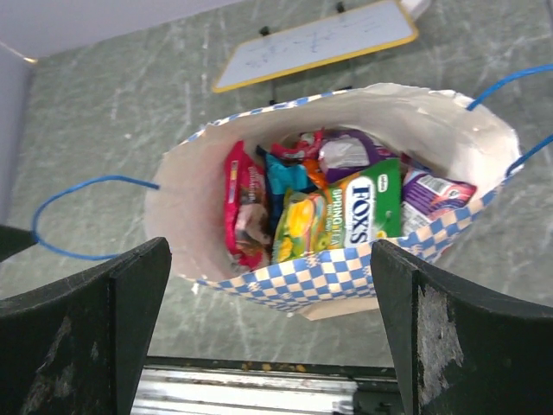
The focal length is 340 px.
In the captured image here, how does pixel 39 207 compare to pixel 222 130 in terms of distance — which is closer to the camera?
pixel 222 130

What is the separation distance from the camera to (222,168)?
43.3cm

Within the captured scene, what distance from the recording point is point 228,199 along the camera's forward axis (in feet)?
1.351

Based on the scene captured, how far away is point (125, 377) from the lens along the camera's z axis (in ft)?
0.353

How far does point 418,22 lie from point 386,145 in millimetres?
271

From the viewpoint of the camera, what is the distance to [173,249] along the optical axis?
0.361 m

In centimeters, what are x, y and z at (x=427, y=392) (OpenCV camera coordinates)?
(4.1, 5.3, 9.5)

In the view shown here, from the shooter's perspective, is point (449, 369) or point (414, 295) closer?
point (449, 369)

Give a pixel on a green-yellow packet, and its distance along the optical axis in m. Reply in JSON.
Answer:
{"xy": [350, 216], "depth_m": 0.387}

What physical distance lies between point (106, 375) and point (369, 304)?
1.493 feet

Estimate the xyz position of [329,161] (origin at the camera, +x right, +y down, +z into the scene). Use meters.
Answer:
(0.064, -0.060, 0.464)

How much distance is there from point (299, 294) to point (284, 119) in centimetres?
21.2

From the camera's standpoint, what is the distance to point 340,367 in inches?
19.78

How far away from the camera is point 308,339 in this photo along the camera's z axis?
0.520 meters

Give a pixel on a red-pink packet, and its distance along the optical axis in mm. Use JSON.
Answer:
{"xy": [238, 207], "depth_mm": 405}

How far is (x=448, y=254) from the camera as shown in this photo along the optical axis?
0.489 metres

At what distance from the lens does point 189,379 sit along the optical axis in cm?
56.1

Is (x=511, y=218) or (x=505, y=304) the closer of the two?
(x=505, y=304)

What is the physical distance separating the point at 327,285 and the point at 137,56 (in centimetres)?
71.6

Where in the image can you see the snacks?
(309, 188)
